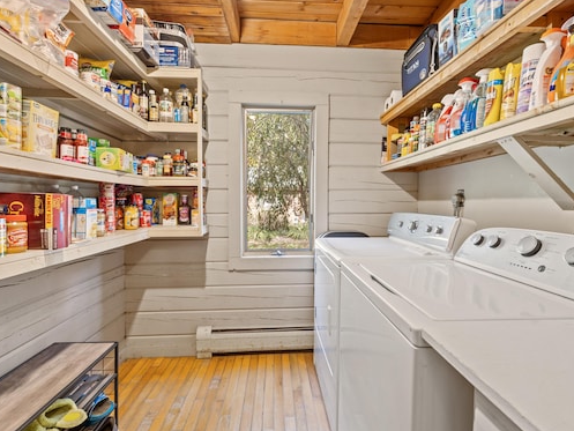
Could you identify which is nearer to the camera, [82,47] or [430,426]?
[430,426]

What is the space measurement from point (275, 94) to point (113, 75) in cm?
104

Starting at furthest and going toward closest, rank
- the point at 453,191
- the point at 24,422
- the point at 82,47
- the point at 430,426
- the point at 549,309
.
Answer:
the point at 453,191, the point at 82,47, the point at 24,422, the point at 549,309, the point at 430,426

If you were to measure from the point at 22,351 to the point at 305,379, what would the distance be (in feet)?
4.99

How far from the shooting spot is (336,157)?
255 centimetres

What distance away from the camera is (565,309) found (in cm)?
79

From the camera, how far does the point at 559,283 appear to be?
0.90 meters

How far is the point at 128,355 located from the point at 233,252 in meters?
1.08

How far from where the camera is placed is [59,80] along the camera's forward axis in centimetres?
125

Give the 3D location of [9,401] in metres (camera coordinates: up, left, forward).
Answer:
(-0.66, 0.98, 1.23)

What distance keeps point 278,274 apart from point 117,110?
1.51 metres

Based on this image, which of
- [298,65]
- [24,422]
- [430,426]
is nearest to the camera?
[430,426]

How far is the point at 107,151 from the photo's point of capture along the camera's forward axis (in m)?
1.76

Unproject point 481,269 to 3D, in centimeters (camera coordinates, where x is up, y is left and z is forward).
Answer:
(-20, -72, 123)

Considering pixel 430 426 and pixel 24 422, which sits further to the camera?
pixel 24 422

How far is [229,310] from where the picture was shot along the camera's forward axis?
2566 millimetres

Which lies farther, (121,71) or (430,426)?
(121,71)

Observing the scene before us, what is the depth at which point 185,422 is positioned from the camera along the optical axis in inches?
71.3

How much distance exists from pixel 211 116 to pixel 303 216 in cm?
102

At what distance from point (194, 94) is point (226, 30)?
492 millimetres

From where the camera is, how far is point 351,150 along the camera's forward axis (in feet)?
8.40

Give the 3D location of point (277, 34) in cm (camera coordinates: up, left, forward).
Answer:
(131, 6, 247)

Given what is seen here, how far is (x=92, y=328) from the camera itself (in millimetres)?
2100
